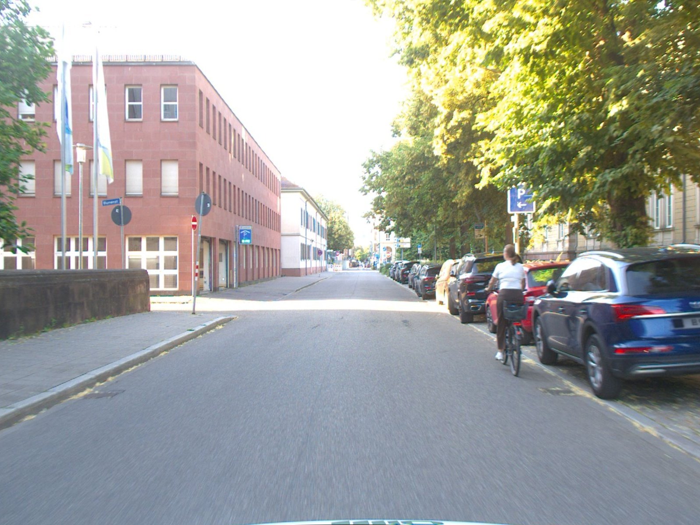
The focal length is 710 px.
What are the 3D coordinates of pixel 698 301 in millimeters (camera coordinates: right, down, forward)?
(3699, 391, 7498)

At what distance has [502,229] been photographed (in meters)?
37.0

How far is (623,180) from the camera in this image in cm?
1704

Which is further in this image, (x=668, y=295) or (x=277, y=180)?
(x=277, y=180)

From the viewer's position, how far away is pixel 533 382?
373 inches

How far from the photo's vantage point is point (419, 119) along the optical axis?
31.4 m

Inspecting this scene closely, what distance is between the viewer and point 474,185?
115ft

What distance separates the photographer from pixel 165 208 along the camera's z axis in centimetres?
2968

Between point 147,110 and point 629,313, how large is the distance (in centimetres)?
2572

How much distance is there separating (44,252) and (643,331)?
2748cm

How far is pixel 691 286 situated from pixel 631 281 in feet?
2.03

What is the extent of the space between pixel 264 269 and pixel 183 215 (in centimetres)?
2384

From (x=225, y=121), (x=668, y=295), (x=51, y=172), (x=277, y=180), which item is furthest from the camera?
(x=277, y=180)

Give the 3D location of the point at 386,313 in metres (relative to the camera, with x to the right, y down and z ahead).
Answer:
(1.12, 1.49, 21.63)

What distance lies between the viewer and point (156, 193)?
97.5 feet

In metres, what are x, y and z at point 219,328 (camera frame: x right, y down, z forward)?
(-3.21, 1.55, 17.40)

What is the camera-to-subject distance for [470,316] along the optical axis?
18616 mm

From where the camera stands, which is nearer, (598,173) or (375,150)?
(598,173)

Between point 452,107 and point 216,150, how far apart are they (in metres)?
11.8

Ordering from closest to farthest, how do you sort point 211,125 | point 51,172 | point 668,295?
point 668,295 → point 51,172 → point 211,125

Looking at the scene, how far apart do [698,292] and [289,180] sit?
214 ft

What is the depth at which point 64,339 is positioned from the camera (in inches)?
520
